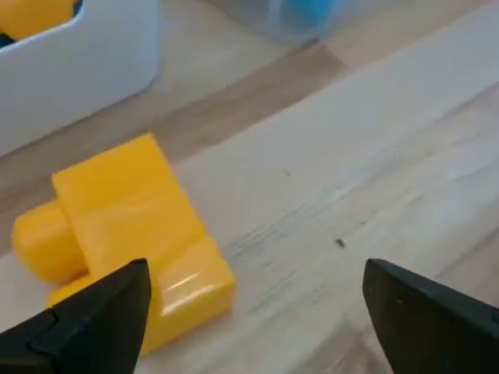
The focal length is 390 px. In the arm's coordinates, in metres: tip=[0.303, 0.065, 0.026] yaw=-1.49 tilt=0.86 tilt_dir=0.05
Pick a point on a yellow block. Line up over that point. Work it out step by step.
Yellow block: at (124, 236)
Spot straight below the gripper: (251, 313)
Offset right in the image ~ -0.043 m
Offset up in the image ~ 0.017 m
Image right, in the arm's axes = (cos(yaw), sin(yaw)) = (cos(-1.49), sin(-1.49)) = (0.081, -0.997)
Image up, in the arm's axes = (-sin(yaw), cos(yaw)) = (0.997, 0.081)
Move = offset right * image right + offset up * image up = -0.043 * (0.081, -0.997) + 0.017 * (0.997, 0.081) = (0.013, 0.044) m
New position = tip + move = (0.303, 0.065) + (0.013, 0.044) = (0.316, 0.109) m
Length of the move = sqrt(0.013**2 + 0.044**2) = 0.046 m
Lined up already (within 0.02 m)? 0.046 >= 0.02, so no
